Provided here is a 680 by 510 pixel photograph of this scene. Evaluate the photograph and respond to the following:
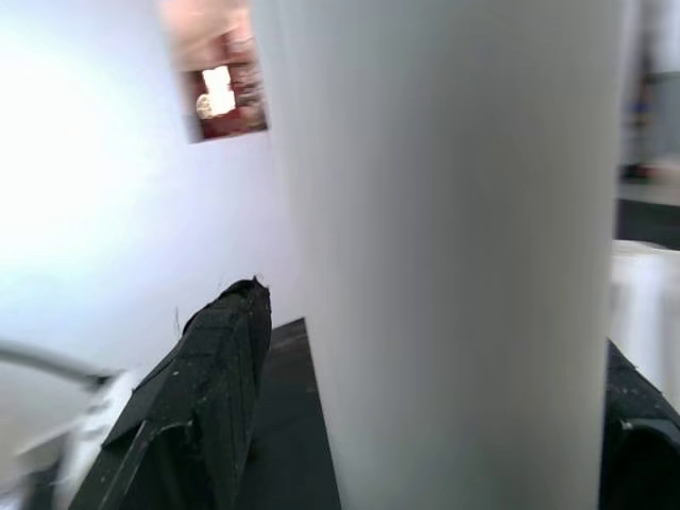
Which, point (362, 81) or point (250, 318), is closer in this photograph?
point (362, 81)

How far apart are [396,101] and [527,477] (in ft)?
0.176

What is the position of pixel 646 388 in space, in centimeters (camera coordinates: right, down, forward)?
(4.7, 2.1, 6.5)

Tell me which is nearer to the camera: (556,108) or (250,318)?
(556,108)

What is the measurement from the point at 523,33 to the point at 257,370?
71 mm

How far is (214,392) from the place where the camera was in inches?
2.55

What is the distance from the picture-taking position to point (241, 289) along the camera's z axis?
0.099 m

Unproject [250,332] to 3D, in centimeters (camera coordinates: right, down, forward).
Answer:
(-1.8, 1.6, 8.4)

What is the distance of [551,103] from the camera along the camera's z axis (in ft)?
0.147

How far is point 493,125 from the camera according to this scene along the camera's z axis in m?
0.046

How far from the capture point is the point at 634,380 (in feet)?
0.213

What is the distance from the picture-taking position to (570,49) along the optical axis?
4.3cm

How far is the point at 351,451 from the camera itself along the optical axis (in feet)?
0.215

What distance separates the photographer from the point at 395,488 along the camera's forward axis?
65mm

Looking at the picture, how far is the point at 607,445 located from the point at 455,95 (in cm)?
5.3

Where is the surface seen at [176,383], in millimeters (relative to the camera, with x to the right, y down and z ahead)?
(-26, 21, 66)

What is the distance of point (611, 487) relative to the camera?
62 millimetres

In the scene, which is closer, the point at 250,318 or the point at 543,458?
the point at 543,458

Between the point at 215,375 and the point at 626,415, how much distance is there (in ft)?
0.198
